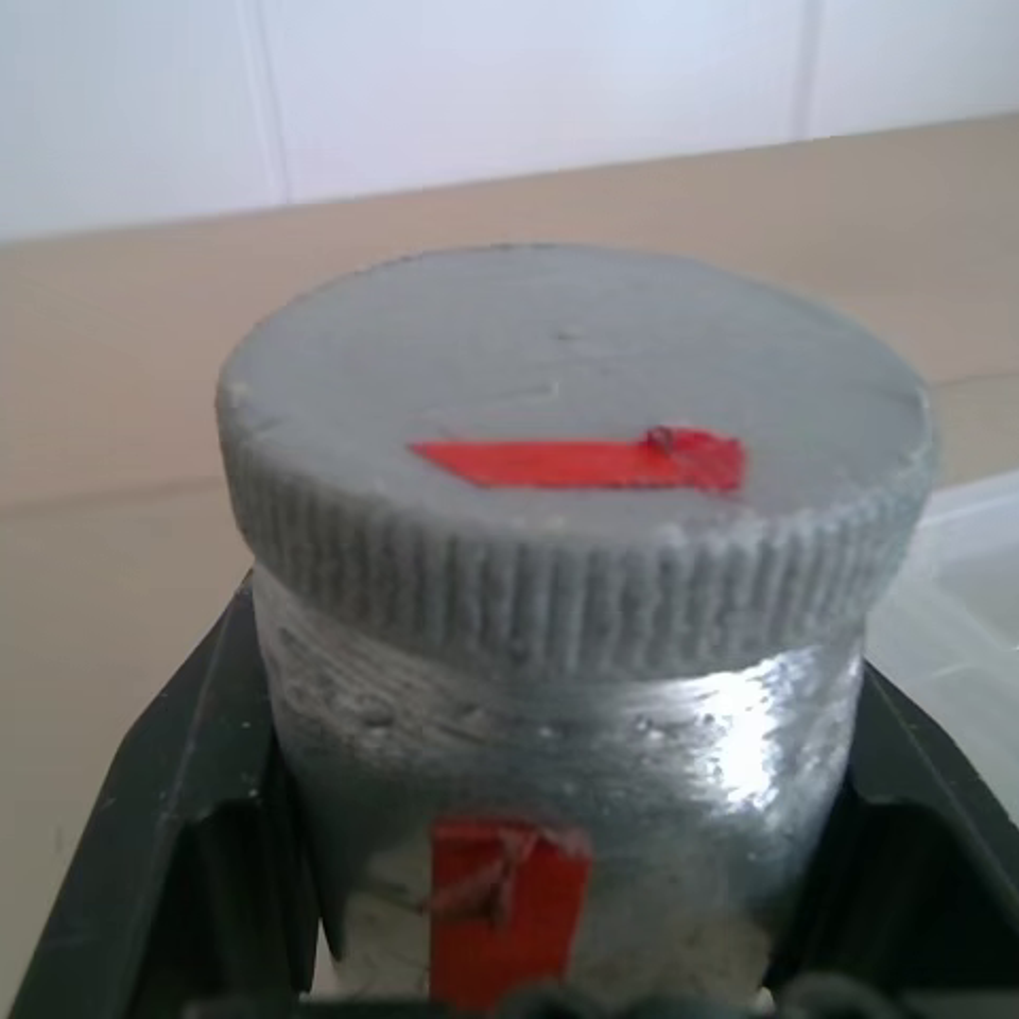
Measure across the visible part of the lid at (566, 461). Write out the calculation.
True size ≈ 4.7 cm
Edges: (223, 461), (933, 461)
Apparent size = 933 - 223 = 710 px
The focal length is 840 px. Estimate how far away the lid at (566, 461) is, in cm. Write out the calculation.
Distance = focal length · true size / apparent size = 840 · 4.7 / 710 = 5.6 cm
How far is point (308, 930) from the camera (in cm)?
6.8
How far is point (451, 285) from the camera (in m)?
0.071
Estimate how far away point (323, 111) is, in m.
0.622
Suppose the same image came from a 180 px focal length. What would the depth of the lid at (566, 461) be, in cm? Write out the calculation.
Distance = focal length · true size / apparent size = 180 · 4.7 / 710 = 1.2 cm
